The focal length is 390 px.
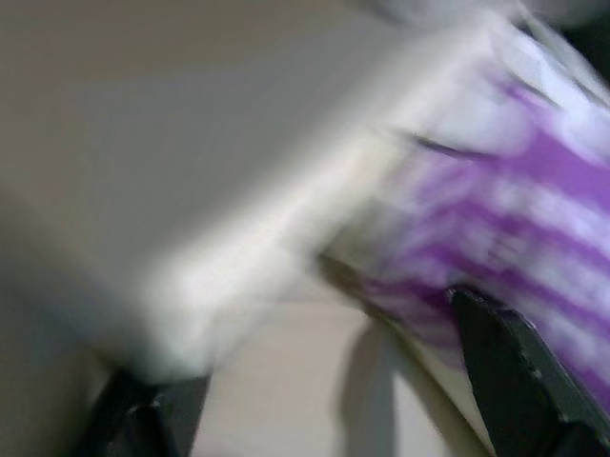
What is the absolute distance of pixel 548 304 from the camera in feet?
0.315

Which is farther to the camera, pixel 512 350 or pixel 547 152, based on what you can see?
pixel 547 152

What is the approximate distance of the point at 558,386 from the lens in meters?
0.069

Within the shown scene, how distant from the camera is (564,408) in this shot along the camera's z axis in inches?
2.54

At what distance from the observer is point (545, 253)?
0.321 ft

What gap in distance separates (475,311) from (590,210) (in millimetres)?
42

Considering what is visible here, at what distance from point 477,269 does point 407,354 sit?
3.4cm

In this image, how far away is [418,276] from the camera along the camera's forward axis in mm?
116

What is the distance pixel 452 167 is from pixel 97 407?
0.334ft

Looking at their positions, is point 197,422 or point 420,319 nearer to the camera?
point 197,422

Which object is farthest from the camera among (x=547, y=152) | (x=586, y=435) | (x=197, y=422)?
(x=547, y=152)

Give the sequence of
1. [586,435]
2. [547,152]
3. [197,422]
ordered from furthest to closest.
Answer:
[547,152]
[197,422]
[586,435]

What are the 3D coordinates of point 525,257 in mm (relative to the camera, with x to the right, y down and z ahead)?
(56, 8, 99)

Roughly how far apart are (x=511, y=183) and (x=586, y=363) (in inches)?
1.85

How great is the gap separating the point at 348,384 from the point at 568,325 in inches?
2.35

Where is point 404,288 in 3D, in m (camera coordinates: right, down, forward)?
(0.030, 0.019, 0.120)

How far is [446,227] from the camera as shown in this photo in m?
0.110

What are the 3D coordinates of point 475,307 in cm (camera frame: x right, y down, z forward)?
(3.9, 1.9, 9.0)

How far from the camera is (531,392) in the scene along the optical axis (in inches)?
2.78

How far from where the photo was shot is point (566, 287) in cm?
9.6

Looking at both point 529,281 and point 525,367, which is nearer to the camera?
point 525,367

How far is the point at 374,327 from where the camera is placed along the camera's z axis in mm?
120

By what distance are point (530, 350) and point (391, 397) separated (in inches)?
2.03
